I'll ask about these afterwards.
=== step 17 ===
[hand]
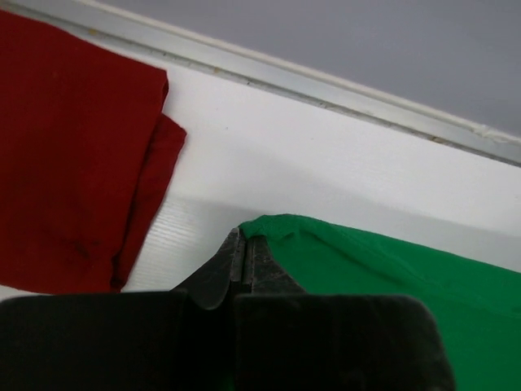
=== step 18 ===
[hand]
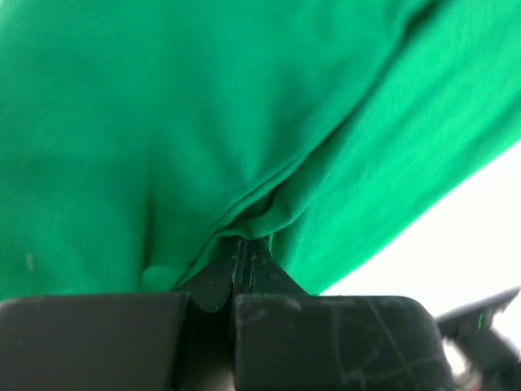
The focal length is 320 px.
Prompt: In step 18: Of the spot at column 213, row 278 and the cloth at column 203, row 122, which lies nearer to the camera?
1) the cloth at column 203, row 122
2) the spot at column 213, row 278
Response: 2

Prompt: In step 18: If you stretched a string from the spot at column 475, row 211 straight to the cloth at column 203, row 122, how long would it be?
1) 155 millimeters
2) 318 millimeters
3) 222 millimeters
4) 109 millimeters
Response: 3

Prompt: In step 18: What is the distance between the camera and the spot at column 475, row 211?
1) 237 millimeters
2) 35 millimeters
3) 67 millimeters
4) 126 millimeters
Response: 1

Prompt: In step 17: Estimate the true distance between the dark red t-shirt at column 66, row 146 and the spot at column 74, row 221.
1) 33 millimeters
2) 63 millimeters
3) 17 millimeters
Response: 2

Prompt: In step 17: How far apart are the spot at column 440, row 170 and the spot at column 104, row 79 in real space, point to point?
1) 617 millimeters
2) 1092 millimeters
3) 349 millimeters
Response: 3

